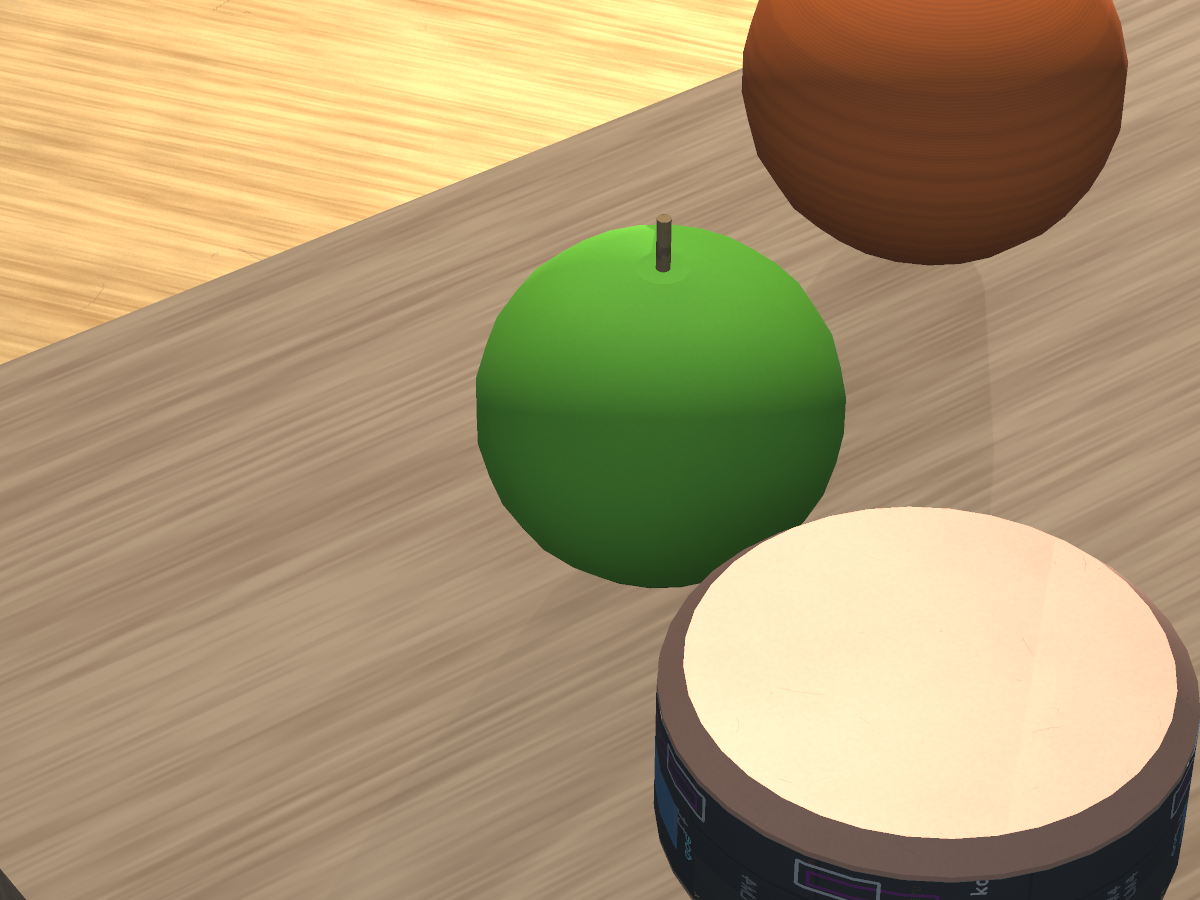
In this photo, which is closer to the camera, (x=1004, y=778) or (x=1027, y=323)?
(x=1004, y=778)

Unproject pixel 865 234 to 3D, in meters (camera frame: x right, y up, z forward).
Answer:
(0.050, 0.041, 0.694)

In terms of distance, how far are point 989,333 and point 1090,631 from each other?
0.129 meters

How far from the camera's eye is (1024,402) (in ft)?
2.241

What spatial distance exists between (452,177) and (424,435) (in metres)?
0.670

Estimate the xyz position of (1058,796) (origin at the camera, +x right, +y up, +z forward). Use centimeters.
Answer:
(6.9, -5.2, 55.2)

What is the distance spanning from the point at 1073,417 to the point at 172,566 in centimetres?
16.8

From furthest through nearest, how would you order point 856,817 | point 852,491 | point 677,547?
point 852,491 > point 677,547 > point 856,817

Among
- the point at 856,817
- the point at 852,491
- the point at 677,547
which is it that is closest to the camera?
the point at 856,817

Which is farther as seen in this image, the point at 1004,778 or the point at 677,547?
the point at 677,547

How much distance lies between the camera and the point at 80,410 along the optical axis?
0.679 meters

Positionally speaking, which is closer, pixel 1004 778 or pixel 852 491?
pixel 1004 778

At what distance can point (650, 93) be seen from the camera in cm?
138.1

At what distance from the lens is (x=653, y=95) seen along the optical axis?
138.0 cm

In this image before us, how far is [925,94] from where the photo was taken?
671 mm

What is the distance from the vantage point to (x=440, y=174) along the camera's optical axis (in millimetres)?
1339

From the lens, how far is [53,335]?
1.261m

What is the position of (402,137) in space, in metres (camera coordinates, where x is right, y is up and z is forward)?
(-0.073, 0.115, 1.357)

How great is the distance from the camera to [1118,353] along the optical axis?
2.281 feet

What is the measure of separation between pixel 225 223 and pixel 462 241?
60.3cm

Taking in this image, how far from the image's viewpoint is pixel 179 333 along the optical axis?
698mm

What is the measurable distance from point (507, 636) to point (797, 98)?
122 mm
